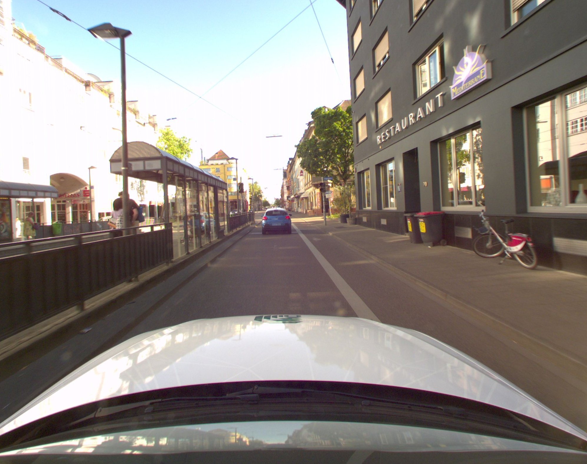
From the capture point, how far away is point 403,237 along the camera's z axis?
37.4 feet

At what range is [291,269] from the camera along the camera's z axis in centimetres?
713

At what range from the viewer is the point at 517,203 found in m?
6.65

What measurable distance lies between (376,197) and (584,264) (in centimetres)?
1013

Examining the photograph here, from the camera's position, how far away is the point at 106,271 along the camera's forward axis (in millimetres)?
4063

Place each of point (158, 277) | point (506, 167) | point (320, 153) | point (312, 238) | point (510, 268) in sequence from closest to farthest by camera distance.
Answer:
point (158, 277) → point (510, 268) → point (506, 167) → point (312, 238) → point (320, 153)

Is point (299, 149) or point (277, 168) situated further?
point (277, 168)

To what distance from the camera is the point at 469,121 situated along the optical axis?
7.73 metres

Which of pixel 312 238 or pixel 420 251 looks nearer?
pixel 420 251

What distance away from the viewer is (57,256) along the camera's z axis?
10.5 feet

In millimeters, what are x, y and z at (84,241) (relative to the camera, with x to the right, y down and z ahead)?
(-2726, 116, 3584)

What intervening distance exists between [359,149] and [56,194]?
55.7ft

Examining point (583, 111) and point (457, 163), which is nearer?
point (583, 111)

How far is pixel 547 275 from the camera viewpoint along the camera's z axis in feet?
17.6

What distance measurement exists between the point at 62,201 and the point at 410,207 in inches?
1421

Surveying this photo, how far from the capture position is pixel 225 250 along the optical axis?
9.96 metres

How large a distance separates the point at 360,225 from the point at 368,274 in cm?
1127

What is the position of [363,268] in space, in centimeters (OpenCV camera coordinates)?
(166, 84, 705)

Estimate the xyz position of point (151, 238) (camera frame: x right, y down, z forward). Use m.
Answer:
(-2.83, 0.12, 5.53)

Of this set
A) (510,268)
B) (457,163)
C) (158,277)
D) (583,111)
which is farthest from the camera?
(457,163)

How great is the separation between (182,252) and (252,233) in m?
8.91

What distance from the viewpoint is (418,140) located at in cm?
1053

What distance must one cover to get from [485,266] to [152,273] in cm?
682
